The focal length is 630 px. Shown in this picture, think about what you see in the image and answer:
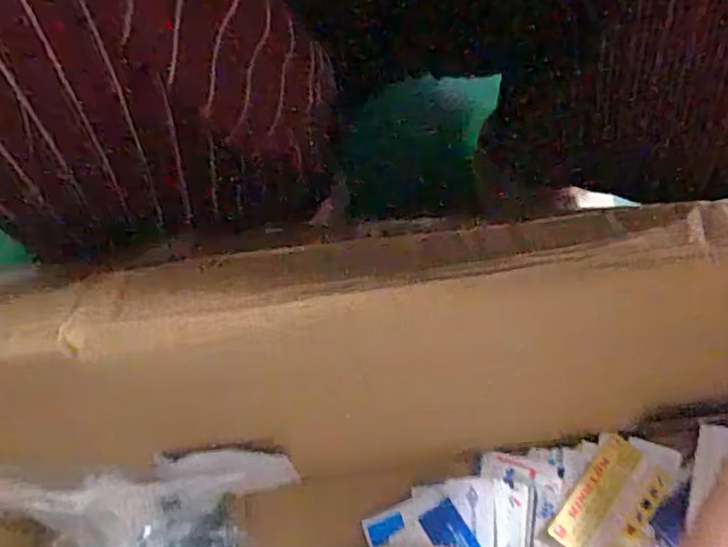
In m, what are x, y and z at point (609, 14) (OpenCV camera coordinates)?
(0.113, -0.114, 0.291)

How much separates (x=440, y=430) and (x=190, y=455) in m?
0.165

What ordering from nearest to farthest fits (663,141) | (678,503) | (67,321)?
(67,321) → (663,141) → (678,503)

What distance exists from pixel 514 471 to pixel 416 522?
0.075 m

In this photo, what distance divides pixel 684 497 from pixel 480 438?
5.86 inches

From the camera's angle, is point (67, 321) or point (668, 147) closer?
point (67, 321)

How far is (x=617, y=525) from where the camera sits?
376 millimetres

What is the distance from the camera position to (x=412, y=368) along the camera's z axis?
44.7 centimetres

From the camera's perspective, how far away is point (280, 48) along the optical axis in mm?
322

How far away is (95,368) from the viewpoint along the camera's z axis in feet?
1.248

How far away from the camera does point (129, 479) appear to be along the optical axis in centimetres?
37.3

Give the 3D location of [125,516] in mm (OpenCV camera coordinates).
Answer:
(-134, 142, 369)

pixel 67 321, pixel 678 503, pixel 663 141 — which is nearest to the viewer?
pixel 67 321

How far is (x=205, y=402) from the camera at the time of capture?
40.7cm

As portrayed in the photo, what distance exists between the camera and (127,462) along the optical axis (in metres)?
0.375

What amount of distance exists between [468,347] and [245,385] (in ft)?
0.512

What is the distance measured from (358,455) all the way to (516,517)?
117mm

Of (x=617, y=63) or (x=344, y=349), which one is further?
(x=344, y=349)

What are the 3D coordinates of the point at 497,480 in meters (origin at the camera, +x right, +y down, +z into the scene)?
(0.092, 0.143, 0.404)

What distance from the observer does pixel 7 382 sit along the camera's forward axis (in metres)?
0.355

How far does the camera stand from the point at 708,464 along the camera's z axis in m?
0.383

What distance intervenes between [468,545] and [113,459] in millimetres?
217

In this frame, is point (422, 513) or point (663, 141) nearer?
point (663, 141)
